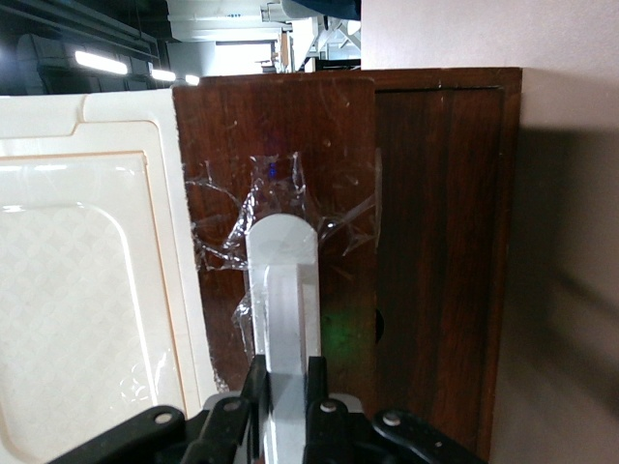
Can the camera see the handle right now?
Yes
